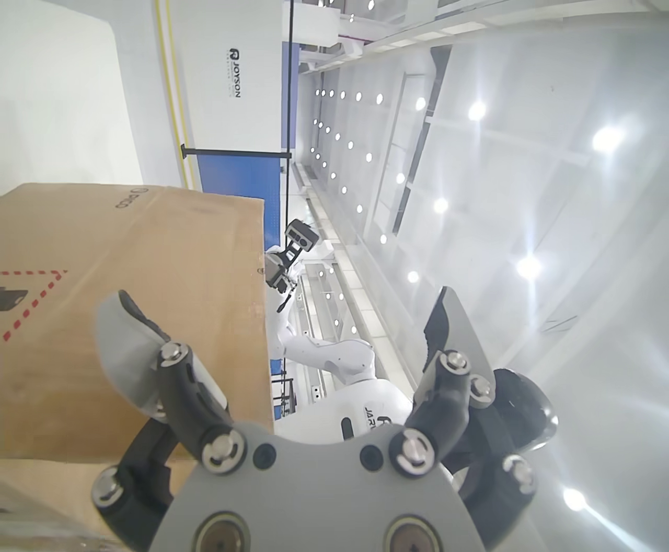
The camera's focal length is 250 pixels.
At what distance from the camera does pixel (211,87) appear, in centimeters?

226

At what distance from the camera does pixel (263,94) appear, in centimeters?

234

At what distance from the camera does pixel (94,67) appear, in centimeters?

37

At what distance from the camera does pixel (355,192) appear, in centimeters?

675

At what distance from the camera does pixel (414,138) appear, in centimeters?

474

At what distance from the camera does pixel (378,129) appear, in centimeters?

554

